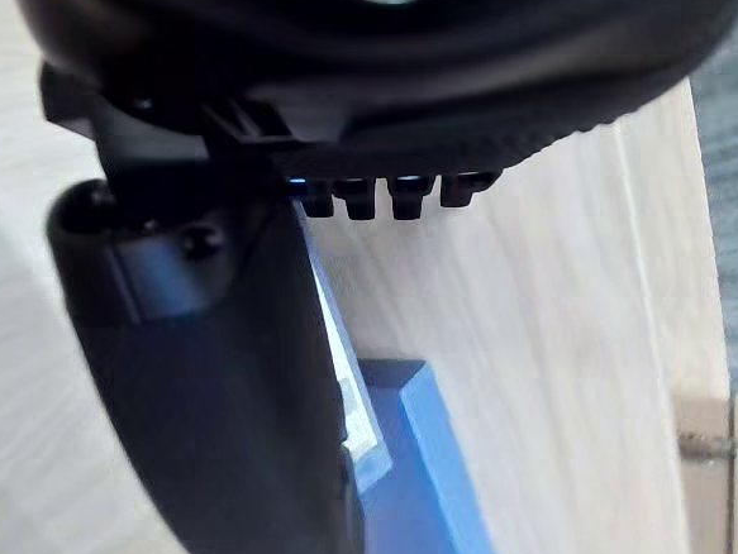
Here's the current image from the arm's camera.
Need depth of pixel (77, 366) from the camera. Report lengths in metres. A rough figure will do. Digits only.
0.31

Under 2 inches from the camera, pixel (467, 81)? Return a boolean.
true

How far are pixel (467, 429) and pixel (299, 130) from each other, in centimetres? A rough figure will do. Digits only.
25

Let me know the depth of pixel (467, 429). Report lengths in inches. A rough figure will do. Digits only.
10

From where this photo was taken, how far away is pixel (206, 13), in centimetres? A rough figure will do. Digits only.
4

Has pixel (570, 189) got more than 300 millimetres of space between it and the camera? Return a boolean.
false

